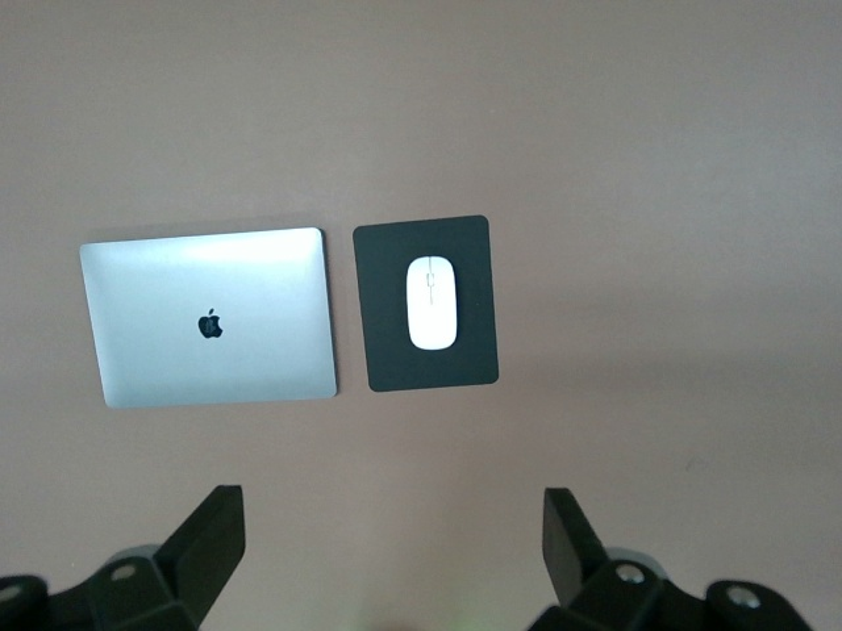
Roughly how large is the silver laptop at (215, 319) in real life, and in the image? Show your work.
True size ≈ 30.3 cm
Edge pixels: (92, 329), (328, 311)
Apparent size = √((328 - 92)² + (329 - 311)²) = 237 px
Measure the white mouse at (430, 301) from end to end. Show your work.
True size ≈ 11.3 cm
Edge pixels: (428, 256), (434, 348)
Apparent size = √((434 - 428)² + (348 - 256)²) = 92 px
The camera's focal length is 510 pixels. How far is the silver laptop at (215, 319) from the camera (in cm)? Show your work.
Distance from the camera = focal length · true size / apparent size = 510 · 30.3 / 237 = 65.2 cm
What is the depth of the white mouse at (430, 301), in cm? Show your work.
Distance from the camera = focal length · true size / apparent size = 510 · 11.3 / 92 = 62.6 cm
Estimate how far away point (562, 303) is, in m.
0.625
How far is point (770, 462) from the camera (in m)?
0.649
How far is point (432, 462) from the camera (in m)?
0.661
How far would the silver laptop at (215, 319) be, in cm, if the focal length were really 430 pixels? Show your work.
Distance from the camera = focal length · true size / apparent size = 430 · 30.3 / 237 = 55.0 cm
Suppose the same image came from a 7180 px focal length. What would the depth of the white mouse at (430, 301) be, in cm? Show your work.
Distance from the camera = focal length · true size / apparent size = 7180 · 11.3 / 92 = 881.9 cm
